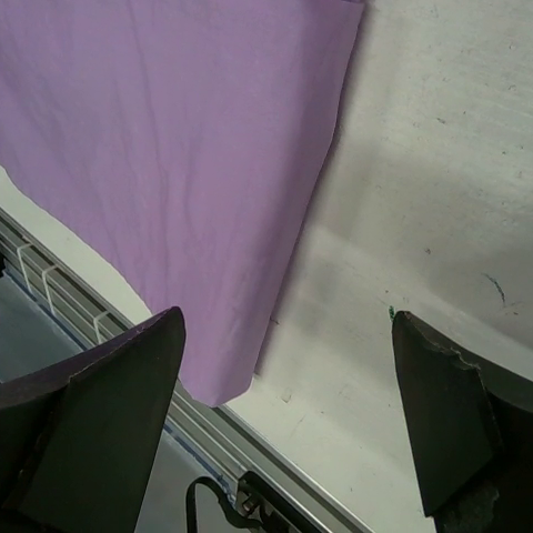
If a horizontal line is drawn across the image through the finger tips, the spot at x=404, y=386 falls below it.
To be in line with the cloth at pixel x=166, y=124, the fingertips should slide 5.6cm left.
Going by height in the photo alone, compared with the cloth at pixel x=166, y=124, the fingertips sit lower.
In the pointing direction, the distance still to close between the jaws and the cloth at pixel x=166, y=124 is 9.1cm.
